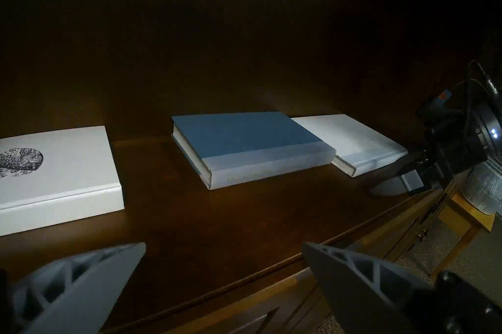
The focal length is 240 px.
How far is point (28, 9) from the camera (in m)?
0.21
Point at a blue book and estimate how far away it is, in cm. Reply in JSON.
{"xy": [231, 149], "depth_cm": 34.4}
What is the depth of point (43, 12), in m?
0.23
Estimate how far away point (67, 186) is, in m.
0.23
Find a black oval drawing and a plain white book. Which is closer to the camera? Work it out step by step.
Black oval drawing: pixel (19, 161), depth ≈ 25.2 cm
Plain white book: pixel (364, 151), depth ≈ 44.3 cm
Depths: 25.2 < 44.3
Closer to the camera: black oval drawing
